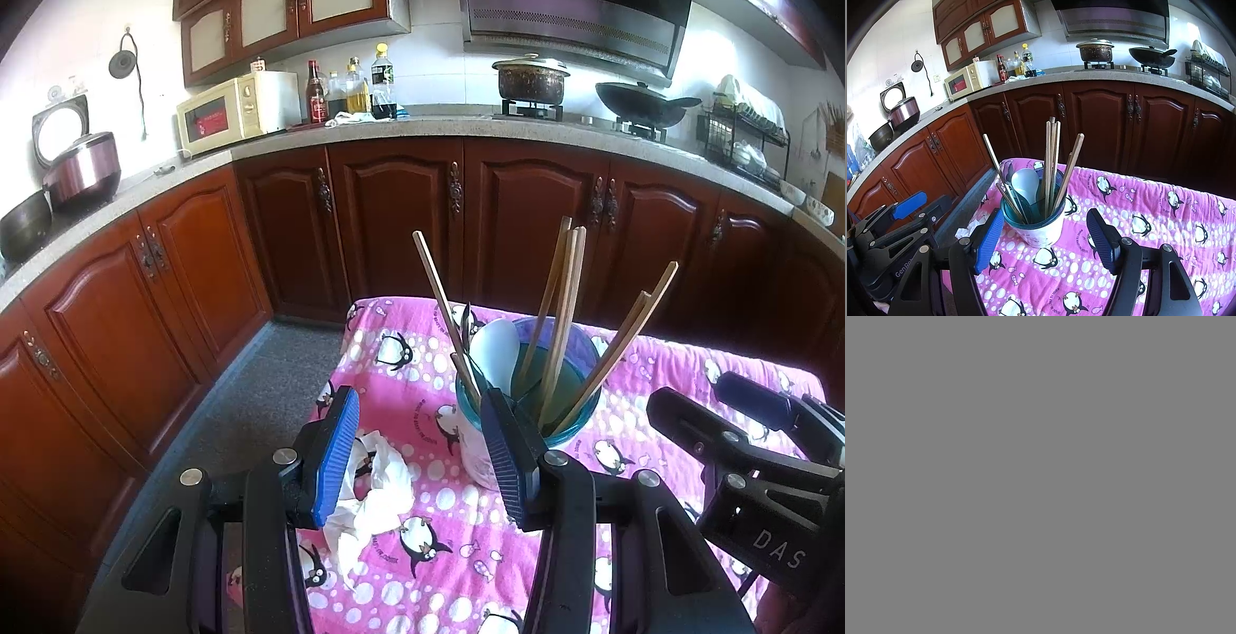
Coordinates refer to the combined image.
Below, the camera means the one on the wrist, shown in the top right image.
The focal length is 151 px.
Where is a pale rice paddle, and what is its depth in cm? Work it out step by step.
Position in the image: (1024, 184)
Edges: (1022, 196), (1027, 167)
Apparent size = √((1027 - 1022)² + (196 - 167)²) = 29 px
Physical size ≈ 5.8 cm
Depth = focal length · physical size / apparent size = 151 · 5.8 / 29 = 30.2 cm
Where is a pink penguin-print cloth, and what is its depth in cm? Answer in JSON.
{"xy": [1151, 218], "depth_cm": 27.3}
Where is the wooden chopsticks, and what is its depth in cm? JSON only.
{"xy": [1051, 165], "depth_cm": 25.1}
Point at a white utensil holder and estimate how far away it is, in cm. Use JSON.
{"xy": [1041, 231], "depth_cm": 22.7}
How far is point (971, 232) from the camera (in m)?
0.327
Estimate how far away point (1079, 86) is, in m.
0.694
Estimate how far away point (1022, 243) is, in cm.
31.3
